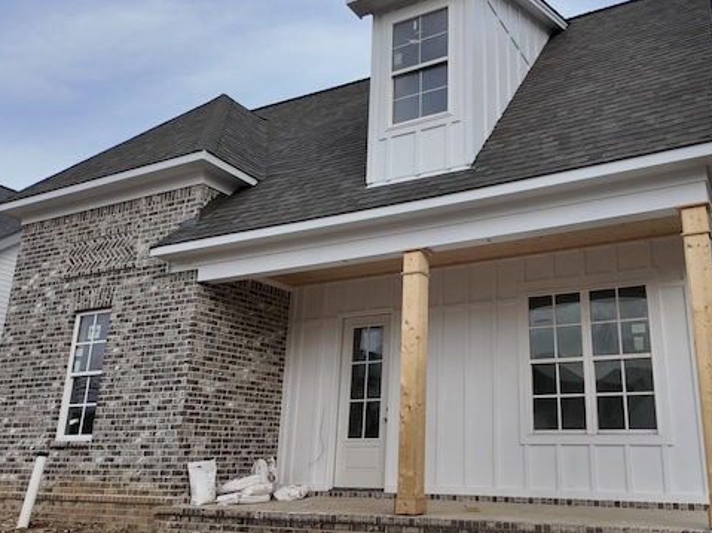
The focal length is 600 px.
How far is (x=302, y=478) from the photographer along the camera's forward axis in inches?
309

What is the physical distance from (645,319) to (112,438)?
20.9 feet

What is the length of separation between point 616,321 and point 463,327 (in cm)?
178

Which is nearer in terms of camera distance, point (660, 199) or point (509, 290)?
point (660, 199)

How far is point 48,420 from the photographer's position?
8242mm

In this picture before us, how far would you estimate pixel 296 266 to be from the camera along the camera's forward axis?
696cm

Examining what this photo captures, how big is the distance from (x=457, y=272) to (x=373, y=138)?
1.95 metres

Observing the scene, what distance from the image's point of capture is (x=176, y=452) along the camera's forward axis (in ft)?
22.9

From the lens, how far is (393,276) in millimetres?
8061

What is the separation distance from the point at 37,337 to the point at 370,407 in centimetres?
486

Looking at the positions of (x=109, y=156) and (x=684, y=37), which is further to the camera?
(x=109, y=156)

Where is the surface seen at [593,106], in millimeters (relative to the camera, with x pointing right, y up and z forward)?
(2566, 1731, 6383)

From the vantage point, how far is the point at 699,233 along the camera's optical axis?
463 cm

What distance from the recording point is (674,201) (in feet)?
16.0

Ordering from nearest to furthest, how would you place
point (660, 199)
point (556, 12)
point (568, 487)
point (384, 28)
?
point (660, 199)
point (568, 487)
point (384, 28)
point (556, 12)

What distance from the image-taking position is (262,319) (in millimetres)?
8295

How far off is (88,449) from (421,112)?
5.80m

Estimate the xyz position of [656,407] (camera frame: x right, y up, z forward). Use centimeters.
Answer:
(302, -142, 585)

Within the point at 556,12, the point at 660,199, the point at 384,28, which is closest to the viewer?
the point at 660,199

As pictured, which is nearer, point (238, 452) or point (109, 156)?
point (238, 452)

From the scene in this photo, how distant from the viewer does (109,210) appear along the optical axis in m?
8.81

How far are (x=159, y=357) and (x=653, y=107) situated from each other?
243 inches

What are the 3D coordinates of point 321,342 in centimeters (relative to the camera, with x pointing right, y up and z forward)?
(-46, -105, 834)
